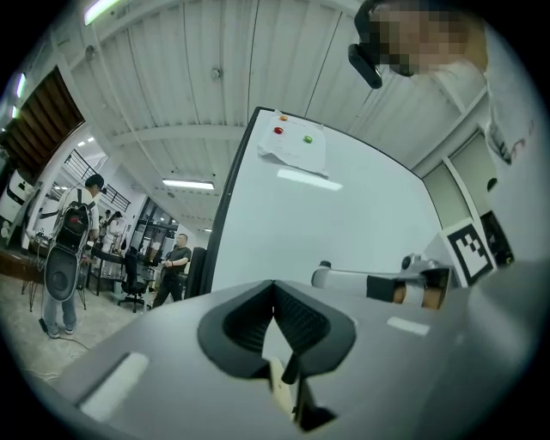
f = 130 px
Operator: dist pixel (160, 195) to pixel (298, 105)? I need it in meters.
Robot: around 3.784 m
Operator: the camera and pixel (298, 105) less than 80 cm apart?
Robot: nope
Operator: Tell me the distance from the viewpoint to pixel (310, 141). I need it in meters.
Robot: around 0.362 m
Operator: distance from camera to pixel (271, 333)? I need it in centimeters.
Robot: around 16.4 cm
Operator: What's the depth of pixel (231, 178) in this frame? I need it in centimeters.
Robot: around 25.3 cm
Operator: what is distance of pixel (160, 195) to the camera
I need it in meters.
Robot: around 2.801 m
